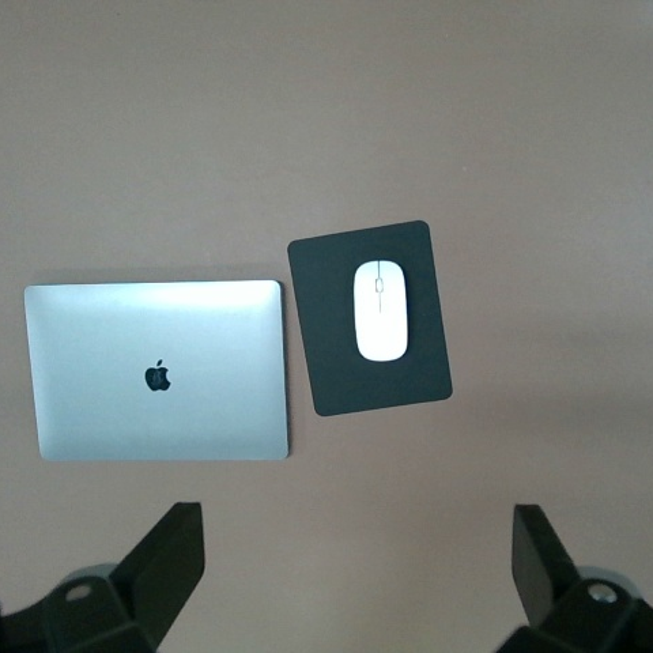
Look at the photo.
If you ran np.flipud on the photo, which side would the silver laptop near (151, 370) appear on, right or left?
left

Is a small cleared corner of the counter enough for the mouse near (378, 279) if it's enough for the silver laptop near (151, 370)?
yes

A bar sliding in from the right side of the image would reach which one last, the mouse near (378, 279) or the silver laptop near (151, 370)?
the silver laptop

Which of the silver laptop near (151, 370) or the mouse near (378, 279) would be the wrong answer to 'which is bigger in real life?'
the mouse

